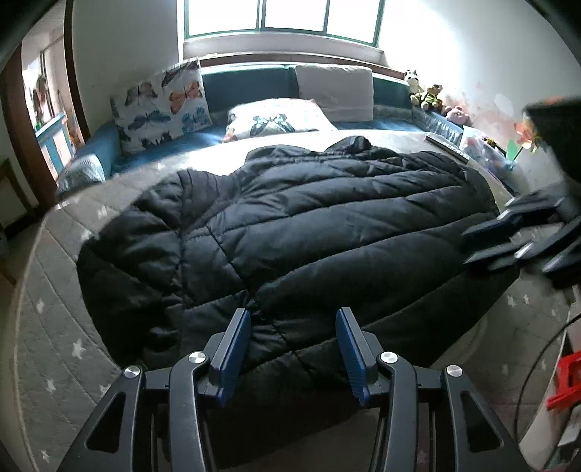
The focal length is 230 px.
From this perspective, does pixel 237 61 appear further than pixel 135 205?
Yes

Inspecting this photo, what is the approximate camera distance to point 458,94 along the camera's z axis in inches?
49.61

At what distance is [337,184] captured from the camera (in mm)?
234

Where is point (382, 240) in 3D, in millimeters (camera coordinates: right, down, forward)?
(80, 4, 190)

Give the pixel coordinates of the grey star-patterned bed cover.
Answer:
(48, 330)

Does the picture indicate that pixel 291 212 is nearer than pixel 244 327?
No

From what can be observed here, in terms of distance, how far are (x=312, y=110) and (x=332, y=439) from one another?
1.492m

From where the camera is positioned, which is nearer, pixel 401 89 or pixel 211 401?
pixel 211 401

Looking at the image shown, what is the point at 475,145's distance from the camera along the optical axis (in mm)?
1120

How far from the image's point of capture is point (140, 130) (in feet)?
3.802

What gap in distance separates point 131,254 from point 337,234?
0.181 m

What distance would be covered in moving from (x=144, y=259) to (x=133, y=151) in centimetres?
146.9

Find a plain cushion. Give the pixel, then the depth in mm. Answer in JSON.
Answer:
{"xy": [333, 90], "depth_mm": 1434}

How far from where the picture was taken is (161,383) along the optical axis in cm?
6.3

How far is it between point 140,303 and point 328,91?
5.725ft

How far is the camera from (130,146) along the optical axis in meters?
1.166

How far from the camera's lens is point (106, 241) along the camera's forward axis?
16.8cm

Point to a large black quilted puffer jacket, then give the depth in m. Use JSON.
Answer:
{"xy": [292, 232], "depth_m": 0.185}

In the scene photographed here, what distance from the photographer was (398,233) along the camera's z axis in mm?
199

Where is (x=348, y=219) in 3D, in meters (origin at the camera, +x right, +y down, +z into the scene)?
(0.052, -0.015, 0.201)
